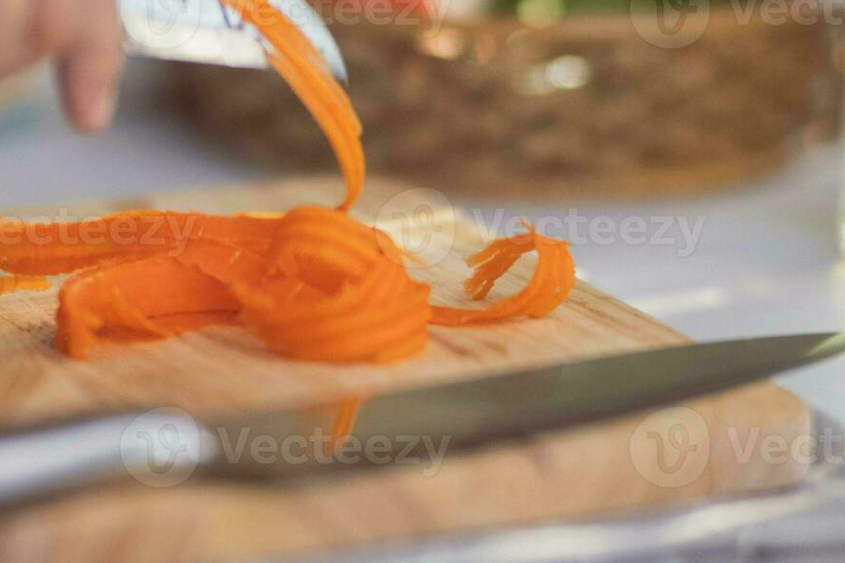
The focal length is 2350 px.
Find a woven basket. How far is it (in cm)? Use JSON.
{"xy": [552, 104], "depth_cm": 99.9}
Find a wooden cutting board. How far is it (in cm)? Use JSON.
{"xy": [15, 374], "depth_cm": 70.0}
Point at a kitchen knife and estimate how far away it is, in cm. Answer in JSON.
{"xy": [245, 435], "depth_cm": 64.5}
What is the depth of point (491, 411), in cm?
65.8
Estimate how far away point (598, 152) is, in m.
1.013
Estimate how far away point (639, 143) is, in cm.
101.2
